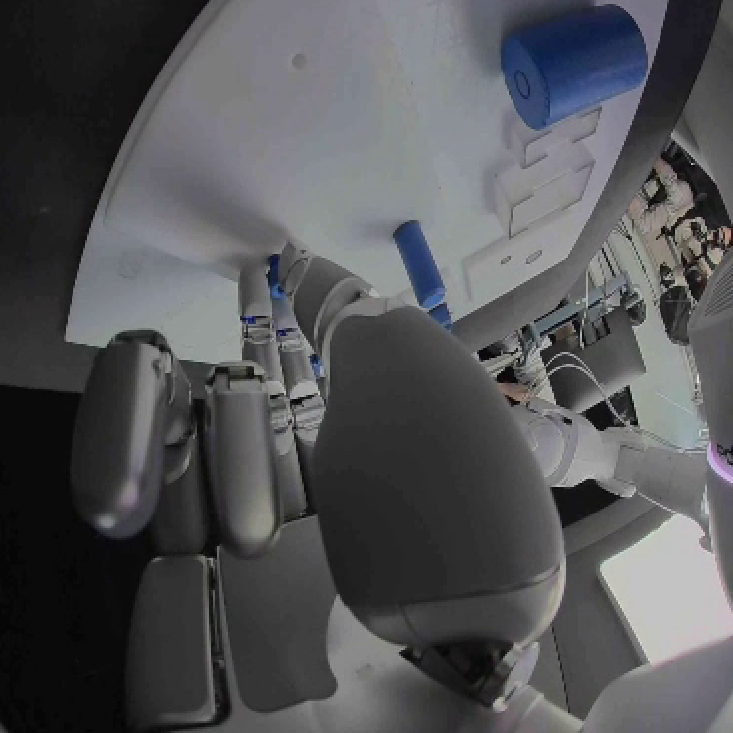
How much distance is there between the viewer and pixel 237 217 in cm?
10.5

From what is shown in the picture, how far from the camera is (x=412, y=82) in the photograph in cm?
8.1

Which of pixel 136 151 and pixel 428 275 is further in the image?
pixel 428 275

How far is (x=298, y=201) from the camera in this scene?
0.374 feet

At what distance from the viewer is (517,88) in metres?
0.080

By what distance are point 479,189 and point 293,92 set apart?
4.96 inches

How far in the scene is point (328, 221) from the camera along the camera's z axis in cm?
13.2

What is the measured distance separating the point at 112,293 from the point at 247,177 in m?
0.108

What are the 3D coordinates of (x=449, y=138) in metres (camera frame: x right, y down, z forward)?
(0.042, -0.088, 0.109)

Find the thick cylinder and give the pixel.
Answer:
(573, 64)

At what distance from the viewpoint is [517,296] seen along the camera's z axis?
0.405 metres

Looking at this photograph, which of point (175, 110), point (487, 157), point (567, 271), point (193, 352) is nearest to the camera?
point (175, 110)

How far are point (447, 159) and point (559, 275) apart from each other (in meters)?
0.401

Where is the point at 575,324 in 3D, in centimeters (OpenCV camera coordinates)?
(119.6, -17.9, 126.9)

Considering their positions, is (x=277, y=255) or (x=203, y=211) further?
(x=277, y=255)

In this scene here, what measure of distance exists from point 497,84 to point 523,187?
2.46 inches

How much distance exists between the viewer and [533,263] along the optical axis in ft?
0.913

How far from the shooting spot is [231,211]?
0.101m
